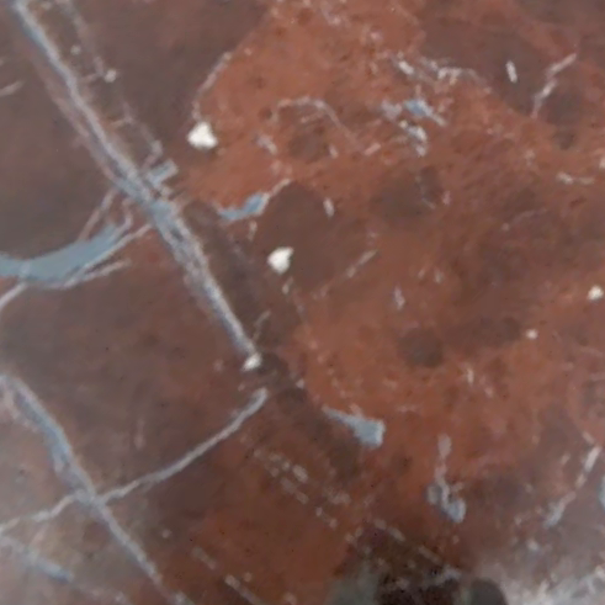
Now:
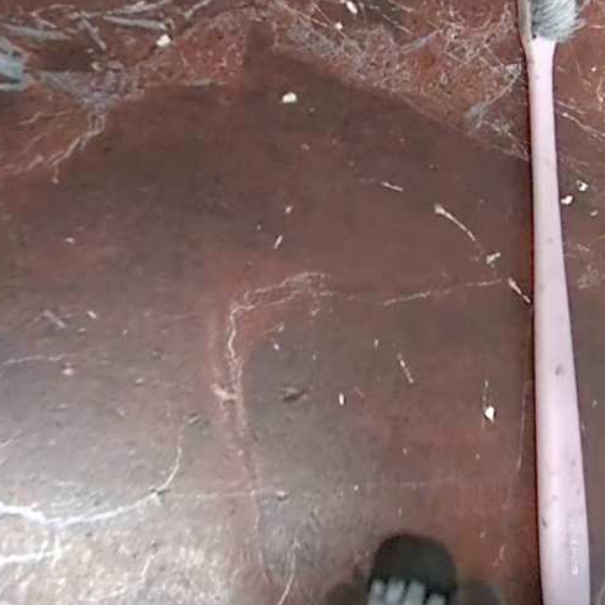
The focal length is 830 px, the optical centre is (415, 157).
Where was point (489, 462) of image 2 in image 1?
out of view
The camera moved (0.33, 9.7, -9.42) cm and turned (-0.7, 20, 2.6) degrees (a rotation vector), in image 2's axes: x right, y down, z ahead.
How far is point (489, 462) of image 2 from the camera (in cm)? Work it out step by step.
Same point in image 1: out of view, so can't triangulate
Depth ≈ 22.7 cm
